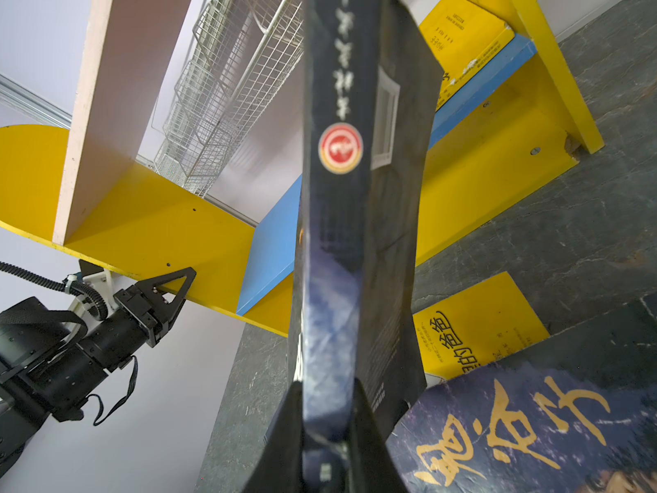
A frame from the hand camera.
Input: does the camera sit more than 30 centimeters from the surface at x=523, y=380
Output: Nope.
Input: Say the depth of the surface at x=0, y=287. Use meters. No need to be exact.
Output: The camera is 0.56 meters from the surface at x=0, y=287.
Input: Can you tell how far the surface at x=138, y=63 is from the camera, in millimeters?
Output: The surface at x=138, y=63 sits about 286 millimeters away.
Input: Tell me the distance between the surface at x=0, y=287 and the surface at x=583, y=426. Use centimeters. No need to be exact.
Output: Close to 92 centimeters.
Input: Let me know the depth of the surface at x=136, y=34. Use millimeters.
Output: 244 millimeters, roughly.
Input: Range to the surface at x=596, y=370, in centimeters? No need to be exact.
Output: Approximately 18 centimeters.
